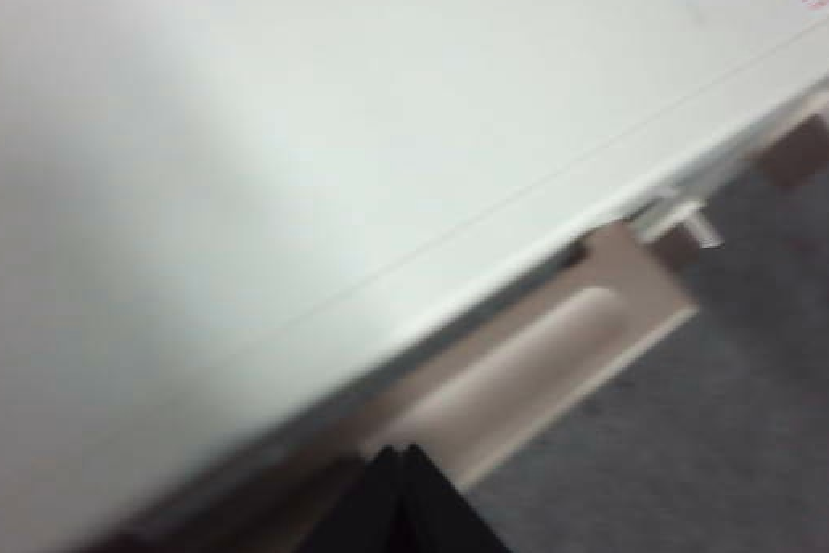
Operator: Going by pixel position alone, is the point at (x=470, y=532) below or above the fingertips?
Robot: below
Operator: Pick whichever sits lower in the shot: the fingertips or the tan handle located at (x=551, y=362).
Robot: the fingertips
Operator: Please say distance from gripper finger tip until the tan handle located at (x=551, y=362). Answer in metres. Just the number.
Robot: 0.039
